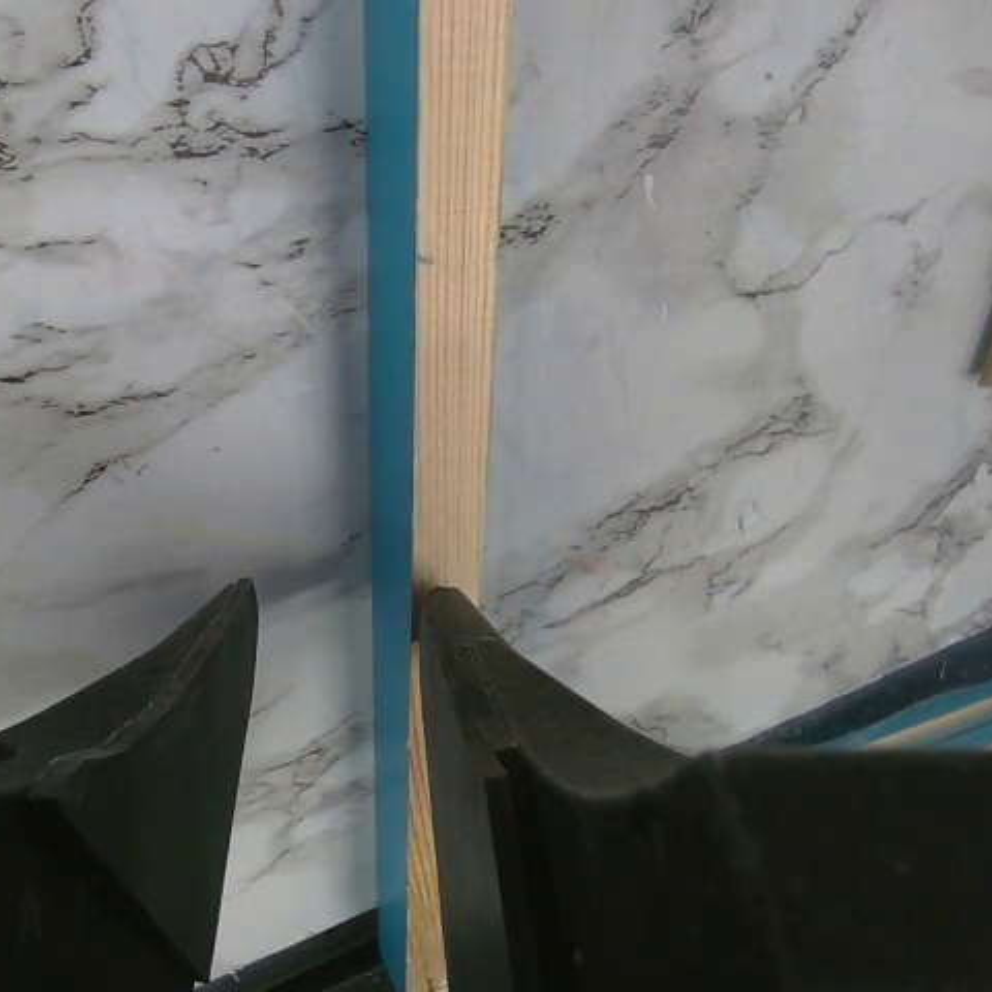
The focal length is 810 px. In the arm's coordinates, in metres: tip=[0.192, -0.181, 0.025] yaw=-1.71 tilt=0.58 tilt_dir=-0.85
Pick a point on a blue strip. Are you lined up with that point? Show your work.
Blue strip: at (393, 796)
Spot straight below the gripper: (315, 569)
Error right in the picture ~ 0.013 m
Error up in the picture ~ -0.059 m
Picture right, in the arm's axes = (cos(yaw), sin(yaw)) = (cos(-1.71), sin(-1.71)) = (-0.139, -0.990)
Picture up, in the arm's axes = (-sin(yaw), cos(yaw)) = (0.990, -0.139)
Move = error right * picture right + error up * picture up = 0.013 * (-0.139, -0.990) + (-0.059) * (0.990, -0.139) = (-0.060, -0.005) m
New position = tip + move = (0.192, -0.181) + (-0.060, -0.005) = (0.132, -0.186) m
Length of the move = sqrt((-0.060)**2 + (-0.005)**2) = 0.060 m
Lined up (within 0.02 m)? 0.060 >= 0.02, so no
